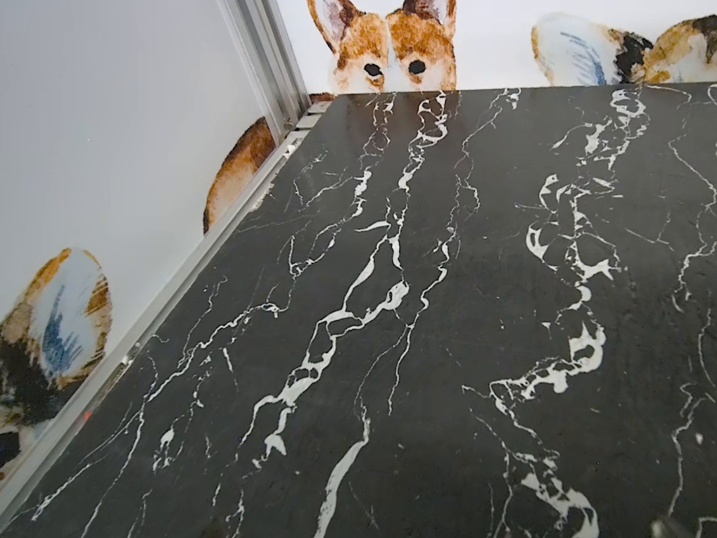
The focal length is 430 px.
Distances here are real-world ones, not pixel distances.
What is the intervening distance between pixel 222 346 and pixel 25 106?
0.572 ft

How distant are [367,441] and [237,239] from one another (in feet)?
0.60

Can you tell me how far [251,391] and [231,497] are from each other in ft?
0.16

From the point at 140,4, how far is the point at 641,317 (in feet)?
1.26

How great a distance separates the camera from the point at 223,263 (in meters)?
0.31

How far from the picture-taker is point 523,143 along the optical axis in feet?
1.02

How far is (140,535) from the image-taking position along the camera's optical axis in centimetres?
19.0

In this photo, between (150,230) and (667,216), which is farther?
(150,230)

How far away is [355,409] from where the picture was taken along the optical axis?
199 mm

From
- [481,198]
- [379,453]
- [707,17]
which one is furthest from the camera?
[707,17]

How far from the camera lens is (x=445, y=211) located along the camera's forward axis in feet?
0.92

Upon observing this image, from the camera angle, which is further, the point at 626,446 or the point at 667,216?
the point at 667,216

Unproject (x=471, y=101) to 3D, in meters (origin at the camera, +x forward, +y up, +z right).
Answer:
(0.375, 0.139, 0.103)

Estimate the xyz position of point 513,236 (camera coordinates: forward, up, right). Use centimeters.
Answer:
(24.6, 1.8, 9.5)

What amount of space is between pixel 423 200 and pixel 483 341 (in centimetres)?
12.2

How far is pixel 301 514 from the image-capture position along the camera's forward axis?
0.568 feet

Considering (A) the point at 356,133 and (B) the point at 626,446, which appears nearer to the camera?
(B) the point at 626,446

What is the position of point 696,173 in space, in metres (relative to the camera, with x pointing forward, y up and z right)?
(0.237, 0.057, 0.213)

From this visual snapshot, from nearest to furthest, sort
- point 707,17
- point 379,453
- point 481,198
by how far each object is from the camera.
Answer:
point 379,453 < point 481,198 < point 707,17

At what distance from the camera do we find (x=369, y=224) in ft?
0.96

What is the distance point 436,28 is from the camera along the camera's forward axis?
393 mm

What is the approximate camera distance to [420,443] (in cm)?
17.8

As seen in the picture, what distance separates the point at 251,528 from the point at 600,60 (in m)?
0.41
